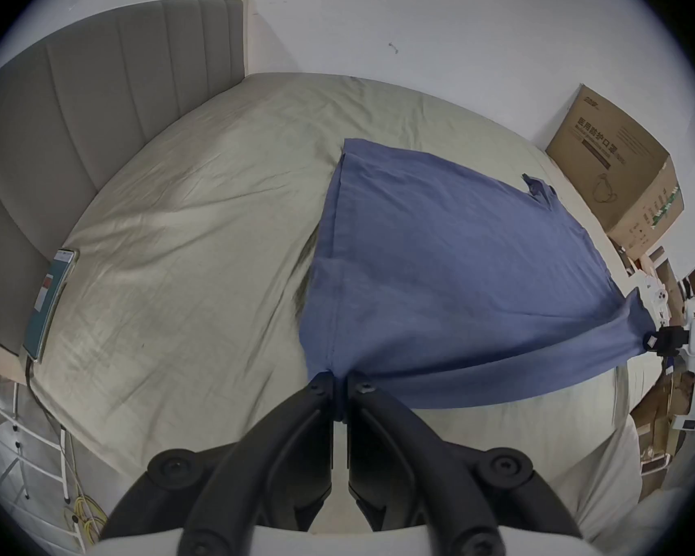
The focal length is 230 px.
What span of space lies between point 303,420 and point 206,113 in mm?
641

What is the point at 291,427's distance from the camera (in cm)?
6.3

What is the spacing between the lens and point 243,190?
0.830 feet

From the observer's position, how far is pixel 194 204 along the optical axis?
0.231 meters

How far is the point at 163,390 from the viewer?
0.131m

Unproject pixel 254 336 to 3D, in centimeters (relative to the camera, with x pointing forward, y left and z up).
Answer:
(16.9, 7.3, -4.7)

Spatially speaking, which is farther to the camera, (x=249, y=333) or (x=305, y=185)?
(x=305, y=185)

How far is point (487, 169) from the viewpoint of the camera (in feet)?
1.326

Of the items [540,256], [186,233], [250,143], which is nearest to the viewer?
[186,233]

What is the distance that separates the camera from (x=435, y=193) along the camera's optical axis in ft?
0.923

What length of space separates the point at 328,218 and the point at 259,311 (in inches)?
4.74

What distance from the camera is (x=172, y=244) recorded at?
7.85 inches

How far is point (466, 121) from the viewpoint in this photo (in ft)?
1.952

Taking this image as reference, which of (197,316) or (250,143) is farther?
(250,143)

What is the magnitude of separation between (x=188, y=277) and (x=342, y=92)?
0.644 m

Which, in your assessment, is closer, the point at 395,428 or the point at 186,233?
the point at 395,428

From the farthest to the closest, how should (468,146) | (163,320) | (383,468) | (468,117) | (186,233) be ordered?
(468,117) → (468,146) → (186,233) → (163,320) → (383,468)

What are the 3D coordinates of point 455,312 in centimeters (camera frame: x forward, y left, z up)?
(18.9, -9.6, -3.0)

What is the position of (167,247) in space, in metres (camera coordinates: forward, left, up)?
(0.197, 0.191, 0.033)

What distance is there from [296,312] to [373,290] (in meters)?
0.066

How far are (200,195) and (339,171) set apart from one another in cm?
18.6

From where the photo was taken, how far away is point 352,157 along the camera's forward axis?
1.002 ft

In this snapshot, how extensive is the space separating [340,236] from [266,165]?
0.557 feet
